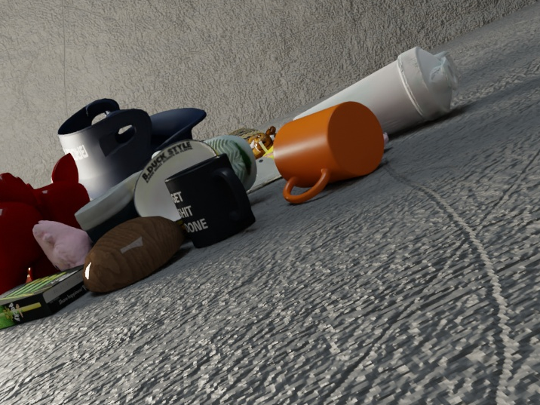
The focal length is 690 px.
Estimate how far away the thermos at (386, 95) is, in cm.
90.8
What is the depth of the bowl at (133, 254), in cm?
72.6
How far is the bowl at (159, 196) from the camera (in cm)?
83.1
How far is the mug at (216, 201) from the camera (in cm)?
71.4
